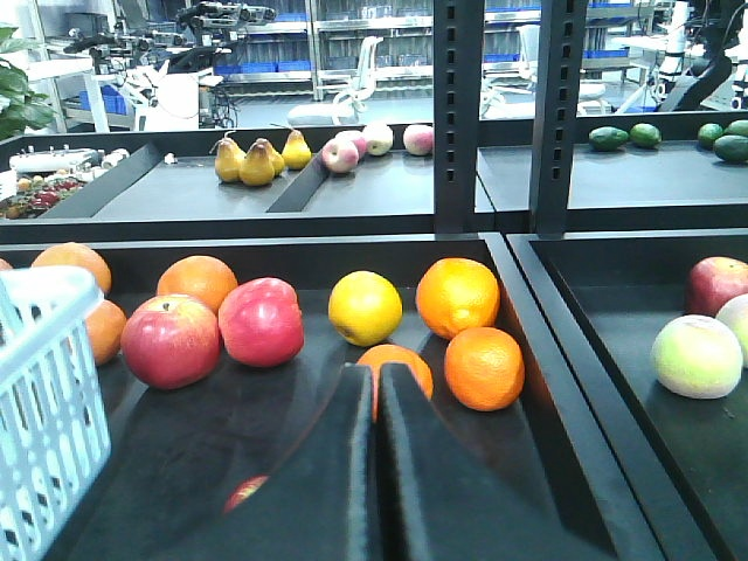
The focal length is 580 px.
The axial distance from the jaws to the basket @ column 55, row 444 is 210mm.
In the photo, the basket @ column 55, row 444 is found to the left of the gripper.
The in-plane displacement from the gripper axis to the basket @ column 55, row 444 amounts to 198mm left and 172mm down.
